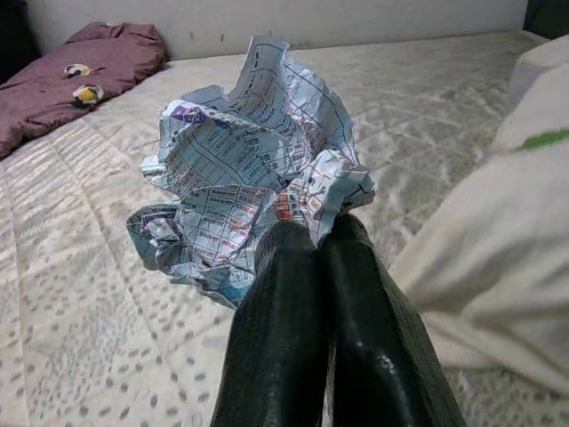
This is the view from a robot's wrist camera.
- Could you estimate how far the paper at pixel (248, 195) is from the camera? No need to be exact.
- Roughly 119mm
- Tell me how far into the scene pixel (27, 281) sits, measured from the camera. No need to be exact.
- Roughly 394mm
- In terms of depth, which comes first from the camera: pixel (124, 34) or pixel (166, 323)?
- Pixel (166, 323)
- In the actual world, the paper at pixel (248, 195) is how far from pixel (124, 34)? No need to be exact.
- Roughly 1460mm
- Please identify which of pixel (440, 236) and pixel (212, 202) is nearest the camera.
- Pixel (212, 202)
